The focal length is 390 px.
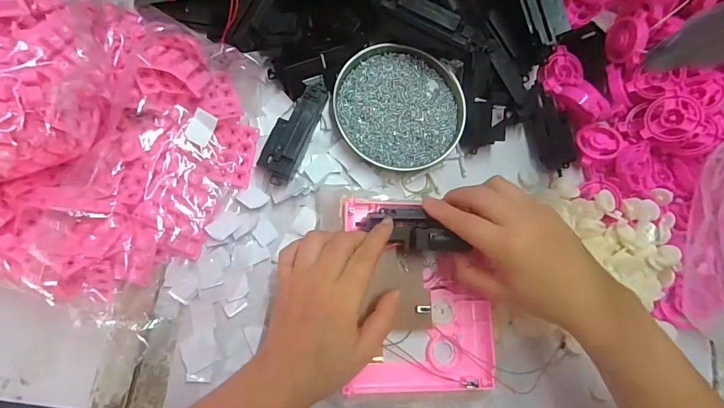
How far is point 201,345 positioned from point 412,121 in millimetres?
295

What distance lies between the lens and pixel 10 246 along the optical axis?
0.290m

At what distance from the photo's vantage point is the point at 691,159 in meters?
0.432

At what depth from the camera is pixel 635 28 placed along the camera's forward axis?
0.407 m

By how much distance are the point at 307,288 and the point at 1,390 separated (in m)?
0.270

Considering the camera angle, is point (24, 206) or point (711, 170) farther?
point (711, 170)

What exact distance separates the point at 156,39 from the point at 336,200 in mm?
218

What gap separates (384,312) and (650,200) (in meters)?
0.326

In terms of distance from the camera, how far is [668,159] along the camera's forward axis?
44.7 centimetres

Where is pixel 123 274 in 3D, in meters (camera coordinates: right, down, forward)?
(-0.200, 0.058, 0.329)

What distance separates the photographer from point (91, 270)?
0.310 metres

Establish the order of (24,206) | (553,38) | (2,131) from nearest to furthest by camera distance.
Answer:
1. (2,131)
2. (24,206)
3. (553,38)

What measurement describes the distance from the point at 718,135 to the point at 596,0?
192 mm

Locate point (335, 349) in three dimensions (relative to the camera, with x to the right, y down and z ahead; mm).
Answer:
(-20, 107, 290)

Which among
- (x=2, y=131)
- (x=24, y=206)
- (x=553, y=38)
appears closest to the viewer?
(x=2, y=131)

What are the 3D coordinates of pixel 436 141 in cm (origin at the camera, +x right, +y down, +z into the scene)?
(7.7, -6.5, 40.6)

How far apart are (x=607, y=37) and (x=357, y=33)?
0.952 feet

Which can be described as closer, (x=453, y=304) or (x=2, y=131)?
(x=2, y=131)

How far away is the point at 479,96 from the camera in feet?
1.300

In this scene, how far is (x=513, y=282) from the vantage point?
0.949ft

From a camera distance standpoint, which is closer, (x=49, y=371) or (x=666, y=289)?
(x=49, y=371)

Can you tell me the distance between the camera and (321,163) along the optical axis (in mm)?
396

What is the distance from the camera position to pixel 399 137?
15.91 inches
